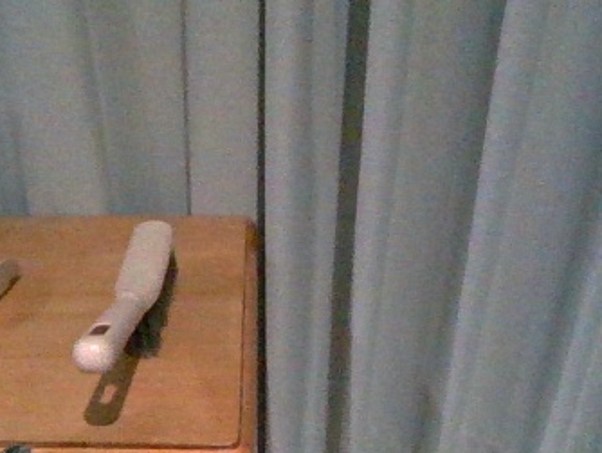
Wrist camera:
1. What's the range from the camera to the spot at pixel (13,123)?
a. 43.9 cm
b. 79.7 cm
b
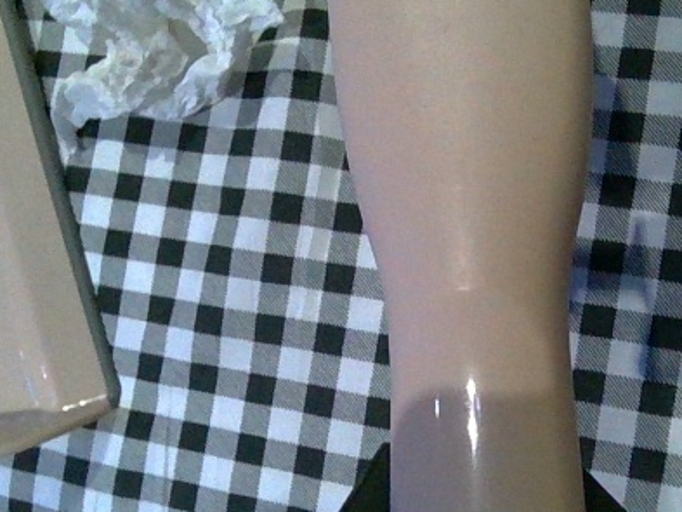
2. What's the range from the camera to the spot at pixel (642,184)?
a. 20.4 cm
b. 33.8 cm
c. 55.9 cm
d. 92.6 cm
a
